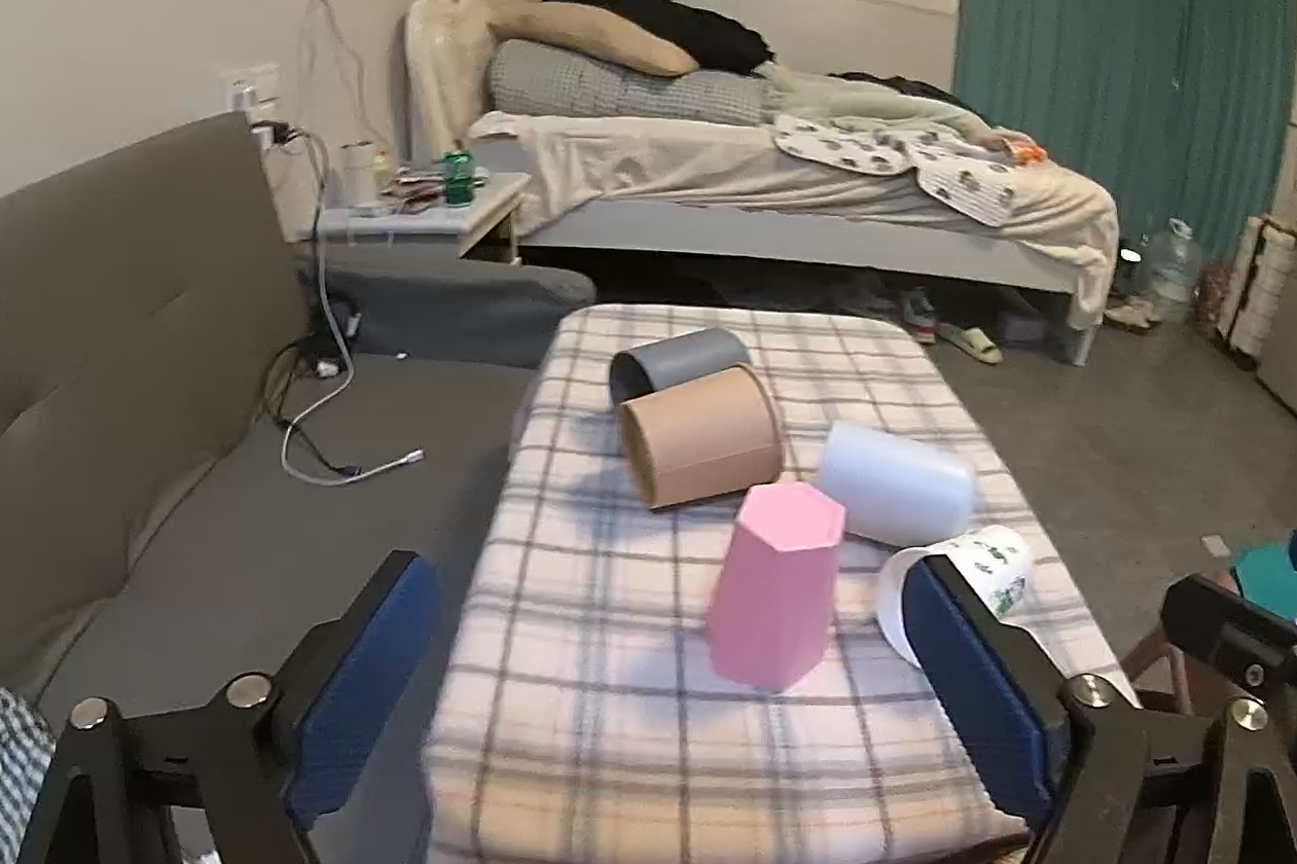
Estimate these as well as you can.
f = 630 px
Q1. To move the view from the plain white cup at (898, 486) over to the tan cup at (703, 439), should the camera pan right or left?
A1. Left

Q2. Which way, right or left in the camera's view, would the tan cup at (703, 439) move if kicked on the side turned away from the plain white cup at (898, 486)?
A2. Right

